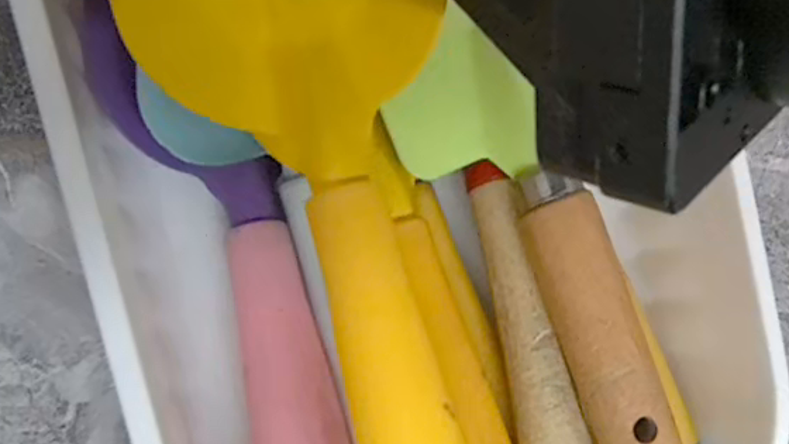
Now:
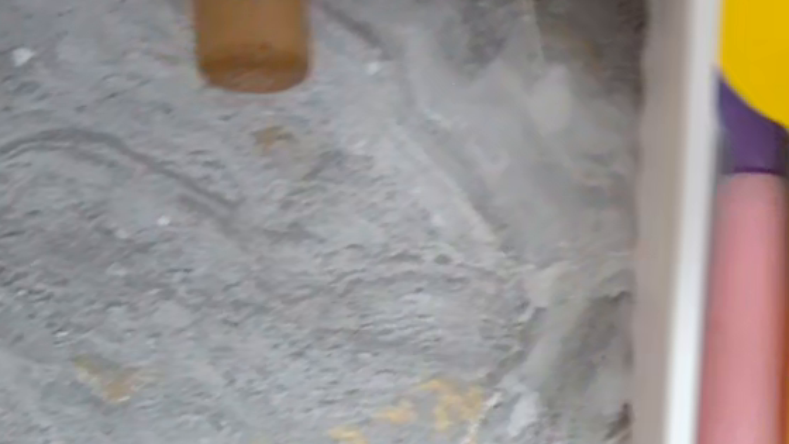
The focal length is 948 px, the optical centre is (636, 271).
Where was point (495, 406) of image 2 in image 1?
out of view
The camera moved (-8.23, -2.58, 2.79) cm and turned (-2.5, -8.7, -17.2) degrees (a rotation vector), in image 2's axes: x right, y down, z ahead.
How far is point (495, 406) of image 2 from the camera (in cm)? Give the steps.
Match in image 1: out of view, so can't triangulate
Depth by eye ≈ 23.7 cm
